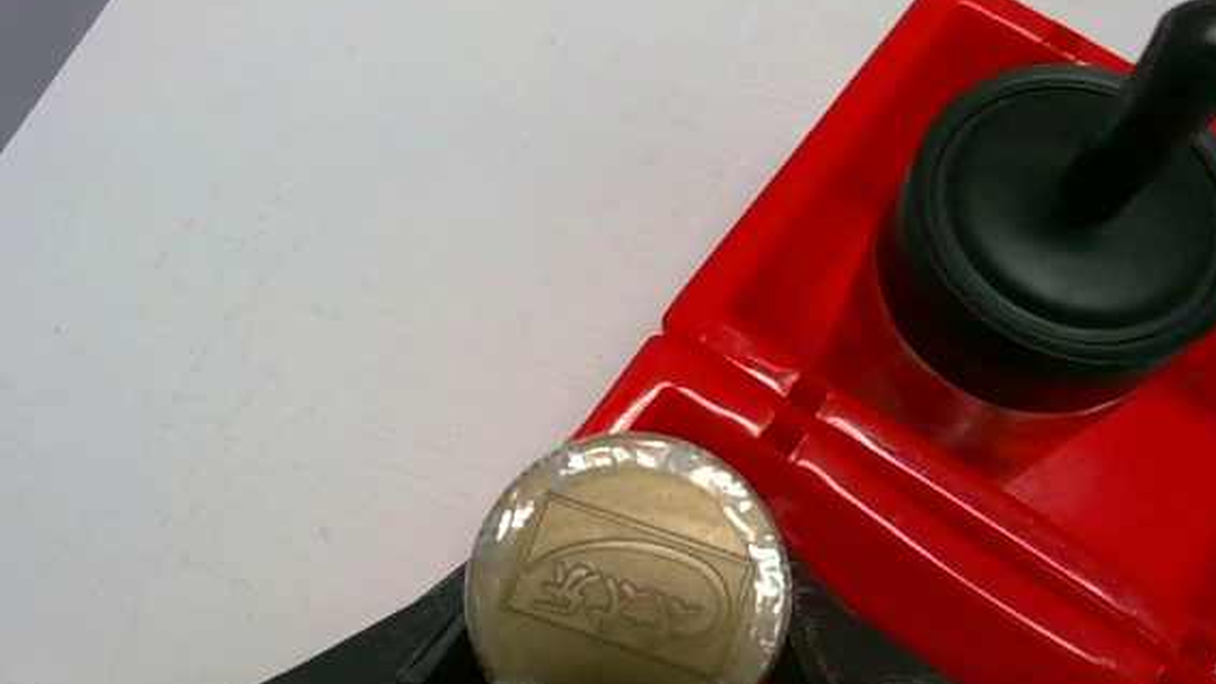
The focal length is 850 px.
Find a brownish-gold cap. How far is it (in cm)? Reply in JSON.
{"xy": [629, 588], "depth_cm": 9.2}
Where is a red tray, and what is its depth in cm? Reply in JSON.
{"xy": [1012, 588], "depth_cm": 16.2}
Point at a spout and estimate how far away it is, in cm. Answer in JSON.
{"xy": [1165, 102], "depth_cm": 11.6}
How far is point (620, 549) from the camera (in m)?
0.093
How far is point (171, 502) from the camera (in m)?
0.247
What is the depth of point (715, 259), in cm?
18.0
